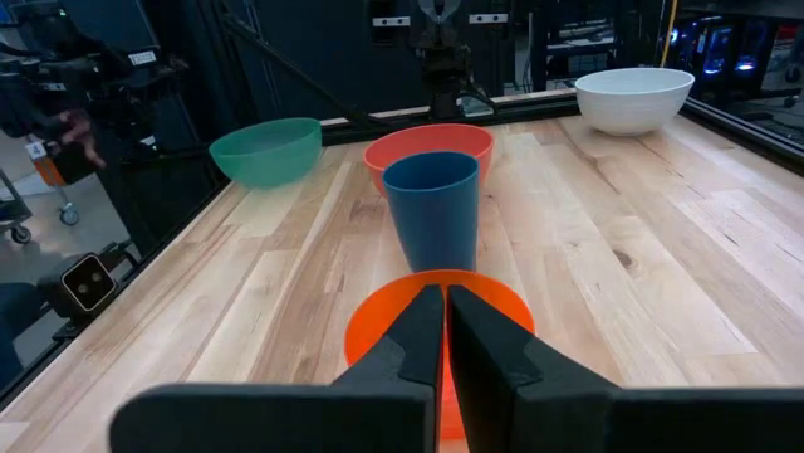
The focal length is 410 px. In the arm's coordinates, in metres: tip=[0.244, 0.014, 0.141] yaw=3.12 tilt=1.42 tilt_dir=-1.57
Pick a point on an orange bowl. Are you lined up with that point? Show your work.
Orange bowl: pixel (378, 312)
Spot straight below the gripper: below the picture
Gap right in the picture ≈ -0.047 m
Gap up in the picture ≈ 0.138 m
Picture right, in the arm's axes = (cos(yaw), sin(yaw)) = (cos(3.12), sin(3.12)) = (-1.000, 0.022)
Picture up, in the arm's axes = (-sin(yaw), cos(yaw)) = (-0.022, -1.000)
Move = gap right × picture right + gap up × picture up = -0.047 × (-1.000, 0.022) + 0.138 × (-0.022, -1.000) = (0.044, -0.139) m
New position = tip + move = (0.244, 0.014) + (0.044, -0.139) = (0.288, -0.125) m
Distance to move = √(0.044² + (-0.139)²) = 0.146 m
Lined up (within 0.02 m)? 0.146 ≥ 0.02, so no
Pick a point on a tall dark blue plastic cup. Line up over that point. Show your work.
Tall dark blue plastic cup: pixel (436, 189)
Spot straight below the gripper: below the picture
Gap right in the picture ≈ 0.005 m
Gap up in the picture ≈ 0.184 m
Picture right, in the arm's axes = (cos(yaw), sin(yaw)) = (cos(3.12), sin(3.12)) = (-1.000, 0.022)
Picture up, in the arm's axes = (-sin(yaw), cos(yaw)) = (-0.022, -1.000)
Move = gap right × picture right + gap up × picture up = 0.005 × (-1.000, 0.022) + 0.184 × (-0.022, -1.000) = (-0.009, -0.184) m
New position = tip + move = (0.244, 0.014) + (-0.009, -0.184) = (0.235, -0.170) m
Distance to move = √((-0.009)² + (-0.184)²) = 0.184 m
Already lined up (within 0.02 m)? 0.184 ≥ 0.02, so no
